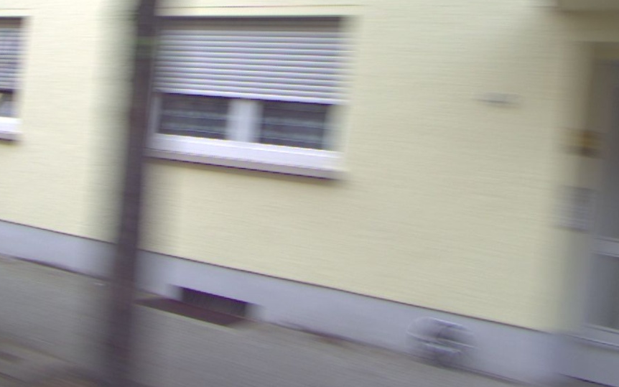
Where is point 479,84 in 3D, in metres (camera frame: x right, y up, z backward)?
(1.41, 0.89, -6.18)

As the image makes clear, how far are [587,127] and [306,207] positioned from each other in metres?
2.46

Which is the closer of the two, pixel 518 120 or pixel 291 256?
pixel 518 120

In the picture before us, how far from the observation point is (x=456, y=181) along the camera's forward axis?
622 cm

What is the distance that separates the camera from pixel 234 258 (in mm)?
7076

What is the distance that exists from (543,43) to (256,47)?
8.87 feet

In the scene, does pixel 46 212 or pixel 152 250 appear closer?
pixel 152 250

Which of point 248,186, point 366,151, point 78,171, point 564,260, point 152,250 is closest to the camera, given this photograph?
point 152,250

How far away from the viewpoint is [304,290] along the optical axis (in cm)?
674

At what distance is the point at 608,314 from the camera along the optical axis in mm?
6128

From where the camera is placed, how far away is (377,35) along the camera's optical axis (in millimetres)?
6520

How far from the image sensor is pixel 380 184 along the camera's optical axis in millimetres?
6488

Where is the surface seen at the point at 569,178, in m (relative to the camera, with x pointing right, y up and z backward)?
(2.04, 0.11, -5.92)

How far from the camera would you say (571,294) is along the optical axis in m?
6.10

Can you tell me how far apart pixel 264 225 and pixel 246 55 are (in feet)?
5.52

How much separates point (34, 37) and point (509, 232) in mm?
5871

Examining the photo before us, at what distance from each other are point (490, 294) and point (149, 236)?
3.67 metres

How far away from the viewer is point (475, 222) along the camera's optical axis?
615cm

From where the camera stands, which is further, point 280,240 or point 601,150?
point 280,240

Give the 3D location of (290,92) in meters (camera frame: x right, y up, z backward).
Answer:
(-0.20, 0.95, -6.98)

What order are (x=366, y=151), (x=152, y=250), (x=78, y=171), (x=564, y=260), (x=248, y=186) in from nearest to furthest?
(x=152, y=250)
(x=564, y=260)
(x=366, y=151)
(x=248, y=186)
(x=78, y=171)

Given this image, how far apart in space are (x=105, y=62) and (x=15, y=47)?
1615mm

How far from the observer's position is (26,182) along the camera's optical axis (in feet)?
27.3
